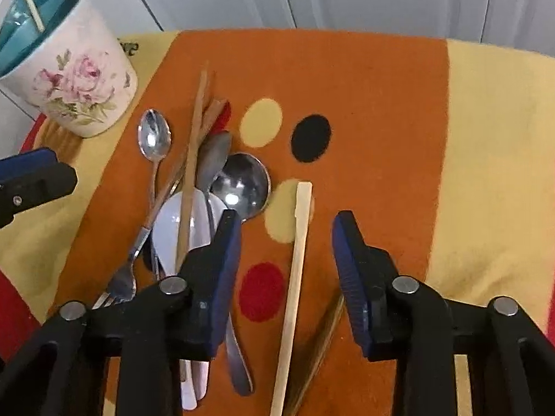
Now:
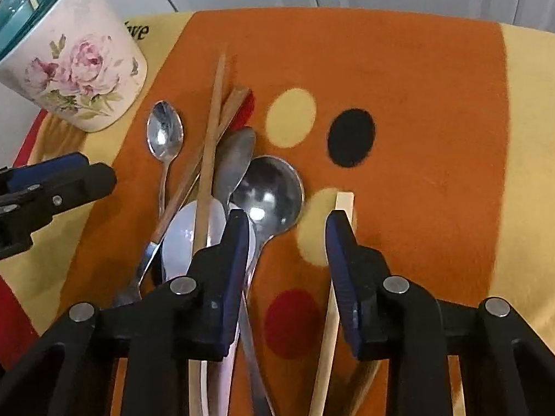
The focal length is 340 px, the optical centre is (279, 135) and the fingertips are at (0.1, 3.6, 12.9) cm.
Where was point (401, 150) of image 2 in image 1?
[353, 149]
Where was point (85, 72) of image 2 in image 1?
[85, 83]
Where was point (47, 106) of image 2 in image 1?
[49, 112]
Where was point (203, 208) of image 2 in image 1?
[187, 198]
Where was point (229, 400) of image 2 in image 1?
[209, 363]
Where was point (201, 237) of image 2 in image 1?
[186, 220]
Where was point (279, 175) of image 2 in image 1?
[250, 167]
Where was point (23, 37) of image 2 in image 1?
[33, 51]
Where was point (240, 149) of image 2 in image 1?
[219, 149]
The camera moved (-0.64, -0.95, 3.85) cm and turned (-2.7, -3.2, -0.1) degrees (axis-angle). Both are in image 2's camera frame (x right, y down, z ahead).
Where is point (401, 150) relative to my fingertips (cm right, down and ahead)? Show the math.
In image 1: (353, 149)
Lens distortion: too large to triangulate
Depth by eye ~ 17.2 cm
Right of the camera ~ 6.5 cm
Down from the camera ~ 0.8 cm
From the fingertips = (right, down, depth) - fingertips = (6.5, 0.8, 17.2) - (0.1, 3.6, 12.9) = (6.4, -2.8, 4.3) cm
Would the fingertips close on that exact spot? no
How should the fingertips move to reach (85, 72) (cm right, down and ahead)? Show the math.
In image 1: (85, 83)
Lens distortion: too large to triangulate
Depth by eye ~ 21.3 cm
Right of the camera ~ -13.9 cm
Down from the camera ~ -4.5 cm
From the fingertips = (right, down, depth) - fingertips = (-13.9, -4.5, 21.3) - (0.1, 3.6, 12.9) = (-14.0, -8.1, 8.4) cm
Would the fingertips close on that exact spot? no
